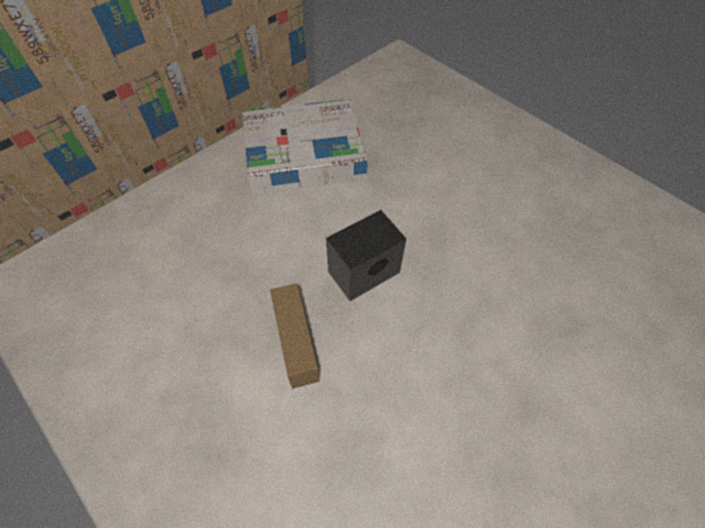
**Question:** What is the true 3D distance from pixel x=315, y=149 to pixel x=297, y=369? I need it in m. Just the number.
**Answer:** 0.259

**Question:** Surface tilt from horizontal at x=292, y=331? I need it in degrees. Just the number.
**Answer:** 0

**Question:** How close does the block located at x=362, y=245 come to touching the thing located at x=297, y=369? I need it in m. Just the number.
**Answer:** 0.040

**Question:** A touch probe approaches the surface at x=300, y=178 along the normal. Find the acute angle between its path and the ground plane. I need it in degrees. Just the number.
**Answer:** 0

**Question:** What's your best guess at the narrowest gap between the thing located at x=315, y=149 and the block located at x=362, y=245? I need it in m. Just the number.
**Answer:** 0.095

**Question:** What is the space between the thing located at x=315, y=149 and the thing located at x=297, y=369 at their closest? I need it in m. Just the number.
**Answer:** 0.146

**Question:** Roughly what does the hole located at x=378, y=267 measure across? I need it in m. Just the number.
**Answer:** 0.023

